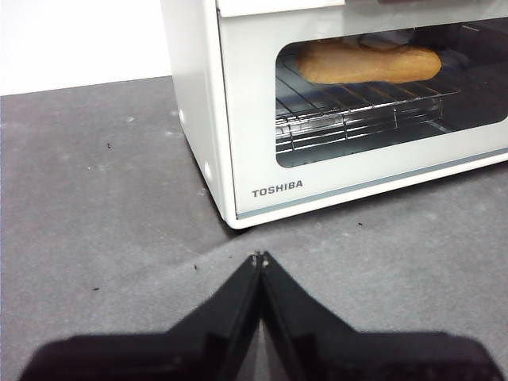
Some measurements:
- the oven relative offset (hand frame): 10 mm to the right / 3 mm up / 142 mm forward
